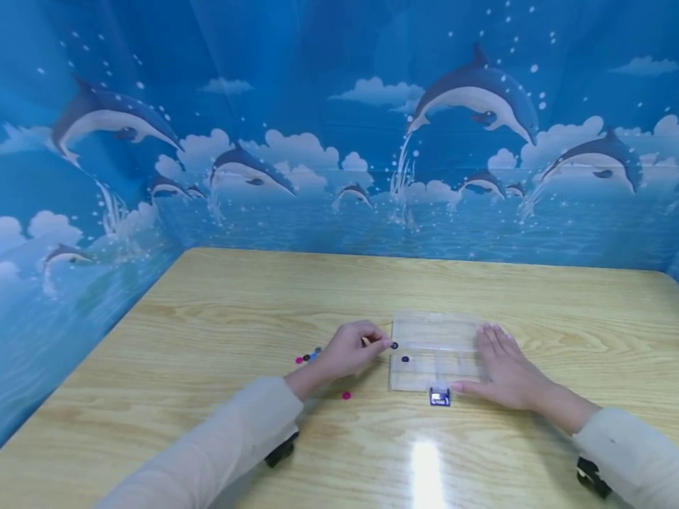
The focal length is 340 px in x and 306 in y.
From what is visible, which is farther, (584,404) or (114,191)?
(114,191)

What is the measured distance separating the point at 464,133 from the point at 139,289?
0.64 meters

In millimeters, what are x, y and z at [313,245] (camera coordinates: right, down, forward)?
(-52, -22, 725)

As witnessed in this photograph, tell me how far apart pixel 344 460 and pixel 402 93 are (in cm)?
54.0

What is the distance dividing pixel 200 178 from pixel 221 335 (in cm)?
32.1

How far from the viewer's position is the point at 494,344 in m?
0.46

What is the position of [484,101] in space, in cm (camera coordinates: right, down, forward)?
(21.1, -24.7, 46.8)

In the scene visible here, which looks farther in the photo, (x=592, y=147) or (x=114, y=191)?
(x=114, y=191)

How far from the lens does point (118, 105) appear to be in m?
0.56

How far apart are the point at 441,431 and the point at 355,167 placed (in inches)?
17.99

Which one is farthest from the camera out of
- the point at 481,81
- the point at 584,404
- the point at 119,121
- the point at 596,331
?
the point at 119,121

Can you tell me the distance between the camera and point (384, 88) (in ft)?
1.56

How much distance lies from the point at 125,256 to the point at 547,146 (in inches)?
28.72

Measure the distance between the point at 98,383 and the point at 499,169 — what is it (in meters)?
0.70

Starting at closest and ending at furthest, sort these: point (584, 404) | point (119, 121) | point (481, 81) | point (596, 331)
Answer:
point (584, 404), point (481, 81), point (596, 331), point (119, 121)

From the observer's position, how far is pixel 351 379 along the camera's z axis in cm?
47.4

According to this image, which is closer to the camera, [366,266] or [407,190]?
[407,190]

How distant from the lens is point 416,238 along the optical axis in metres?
0.65

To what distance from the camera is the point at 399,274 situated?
65.5 centimetres

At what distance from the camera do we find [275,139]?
1.814 feet

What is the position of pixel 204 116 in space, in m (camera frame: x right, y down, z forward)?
(-0.212, -0.243, 0.565)

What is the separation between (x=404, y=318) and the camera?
1.841 ft

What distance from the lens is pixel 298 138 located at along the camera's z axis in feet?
1.82
